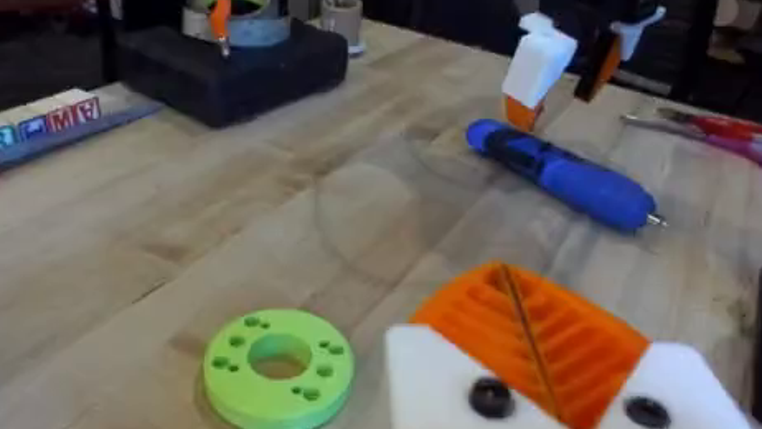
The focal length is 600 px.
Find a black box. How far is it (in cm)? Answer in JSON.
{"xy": [218, 88], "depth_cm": 61.4}
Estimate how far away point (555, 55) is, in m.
0.519
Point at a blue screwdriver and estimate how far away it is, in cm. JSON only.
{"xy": [599, 192], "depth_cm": 54.8}
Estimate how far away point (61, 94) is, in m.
0.606
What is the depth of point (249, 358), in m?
0.363
